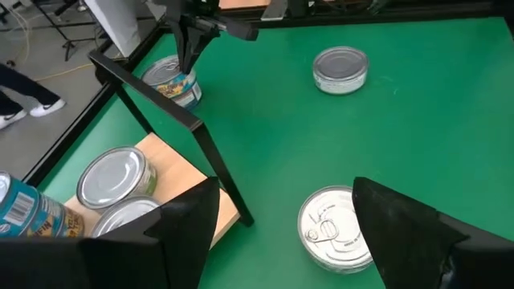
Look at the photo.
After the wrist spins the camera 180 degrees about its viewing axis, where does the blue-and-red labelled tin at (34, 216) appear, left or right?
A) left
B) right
B
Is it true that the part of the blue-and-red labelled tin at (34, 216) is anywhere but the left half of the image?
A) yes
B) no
B
